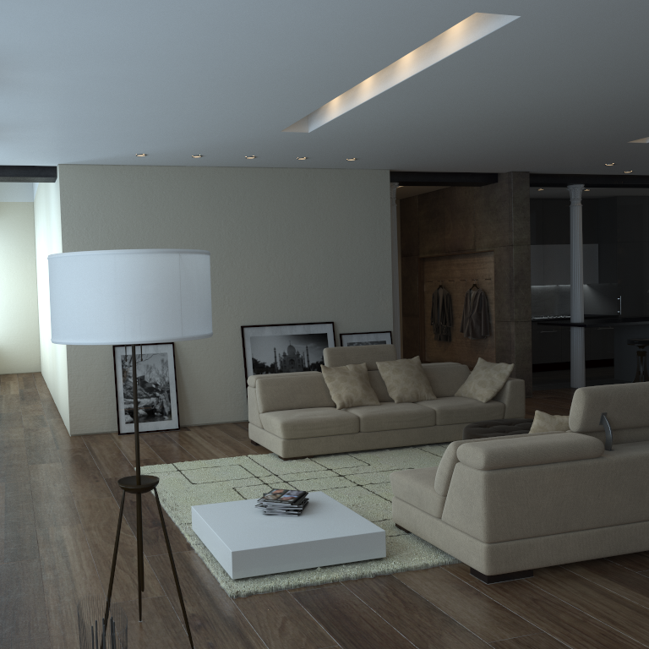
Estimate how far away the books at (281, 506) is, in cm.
468.2
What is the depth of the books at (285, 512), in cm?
468.3
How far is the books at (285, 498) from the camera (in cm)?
467.3
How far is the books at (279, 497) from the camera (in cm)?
468.0
